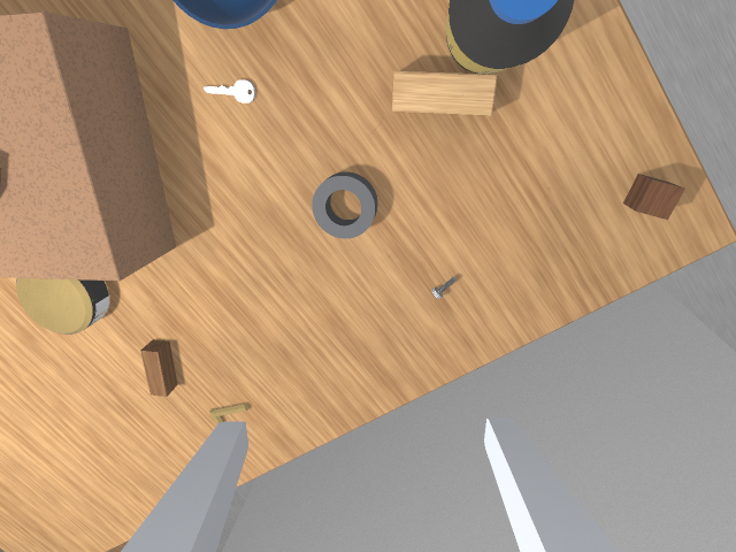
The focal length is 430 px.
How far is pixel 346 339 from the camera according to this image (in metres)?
0.453

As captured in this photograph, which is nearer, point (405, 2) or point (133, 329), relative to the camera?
point (405, 2)

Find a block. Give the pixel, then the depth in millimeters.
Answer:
(444, 92), 323 millimeters

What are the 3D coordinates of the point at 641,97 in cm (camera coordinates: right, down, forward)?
(20.7, -13.6, 32.8)

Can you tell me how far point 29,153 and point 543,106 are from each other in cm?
39.7

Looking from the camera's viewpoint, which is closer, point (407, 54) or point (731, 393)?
point (407, 54)

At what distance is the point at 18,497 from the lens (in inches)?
25.66

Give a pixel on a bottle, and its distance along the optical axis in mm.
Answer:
[501,35], 209 mm

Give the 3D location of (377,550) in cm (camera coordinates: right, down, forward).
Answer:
(1.7, 46.7, 73.4)

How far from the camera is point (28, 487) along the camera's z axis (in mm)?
638

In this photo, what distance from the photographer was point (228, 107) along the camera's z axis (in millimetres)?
377

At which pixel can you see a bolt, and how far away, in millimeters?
(443, 288), 405 millimeters

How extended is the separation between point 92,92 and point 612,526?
2.322 feet

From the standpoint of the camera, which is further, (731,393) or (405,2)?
(731,393)

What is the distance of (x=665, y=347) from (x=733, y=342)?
2.081 feet

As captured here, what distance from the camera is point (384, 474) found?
0.886m

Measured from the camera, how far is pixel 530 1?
18.0 cm

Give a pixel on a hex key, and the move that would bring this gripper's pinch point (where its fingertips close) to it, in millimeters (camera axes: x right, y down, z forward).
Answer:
(227, 411), offset (-165, 118, 393)

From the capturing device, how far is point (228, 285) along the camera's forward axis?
1.473 ft

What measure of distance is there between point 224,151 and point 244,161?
0.020 metres

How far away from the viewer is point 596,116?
1.107 ft

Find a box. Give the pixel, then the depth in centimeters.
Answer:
(75,153), 32.1 centimeters
